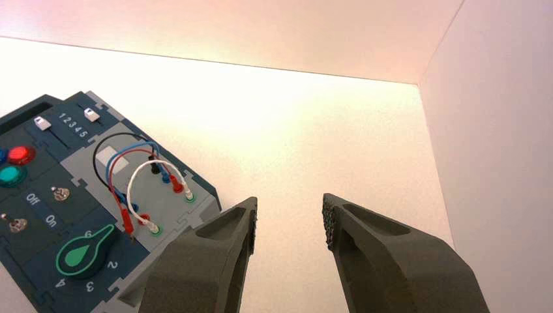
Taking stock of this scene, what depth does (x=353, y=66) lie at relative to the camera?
0.615 metres

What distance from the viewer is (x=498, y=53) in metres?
0.398

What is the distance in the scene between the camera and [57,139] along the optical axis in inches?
16.02

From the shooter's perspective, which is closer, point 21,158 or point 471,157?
point 21,158

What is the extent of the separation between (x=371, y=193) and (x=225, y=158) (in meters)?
0.262

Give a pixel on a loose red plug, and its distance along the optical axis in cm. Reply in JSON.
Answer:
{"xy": [126, 222], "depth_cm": 31.6}

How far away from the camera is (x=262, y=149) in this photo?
51.6 centimetres

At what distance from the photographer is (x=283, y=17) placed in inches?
21.45

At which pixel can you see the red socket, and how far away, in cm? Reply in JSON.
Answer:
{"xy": [143, 218], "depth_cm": 34.2}

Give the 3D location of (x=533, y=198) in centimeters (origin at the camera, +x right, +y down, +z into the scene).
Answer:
(31.0, 4.8, 32.7)

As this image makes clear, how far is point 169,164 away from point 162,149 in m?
0.045

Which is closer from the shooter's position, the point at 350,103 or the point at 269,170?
the point at 269,170

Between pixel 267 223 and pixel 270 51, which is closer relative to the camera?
pixel 267 223

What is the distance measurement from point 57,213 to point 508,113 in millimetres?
604

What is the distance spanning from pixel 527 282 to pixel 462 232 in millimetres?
109

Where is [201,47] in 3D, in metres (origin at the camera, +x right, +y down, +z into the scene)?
(-0.161, -0.250, 0.626)

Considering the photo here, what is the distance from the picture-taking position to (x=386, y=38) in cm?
55.3

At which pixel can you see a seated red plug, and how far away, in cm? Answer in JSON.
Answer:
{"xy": [176, 184], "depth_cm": 36.6}

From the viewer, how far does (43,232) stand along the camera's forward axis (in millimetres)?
331

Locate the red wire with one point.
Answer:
(139, 150)

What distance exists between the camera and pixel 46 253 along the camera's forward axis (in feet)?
1.038
